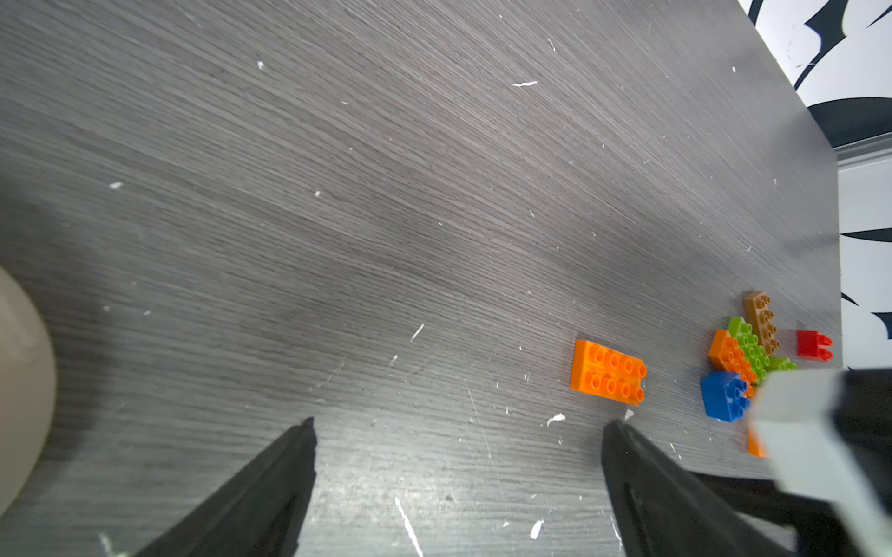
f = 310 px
(1) In order to align with the orange brick at [608, 374], should the arm translate left or right?
Solution: Right!
(2) Report the distance the orange brick at [608, 374] lies ahead of the fingertips along the gripper's heading. [mm]
Solution: Close to 102 millimeters.
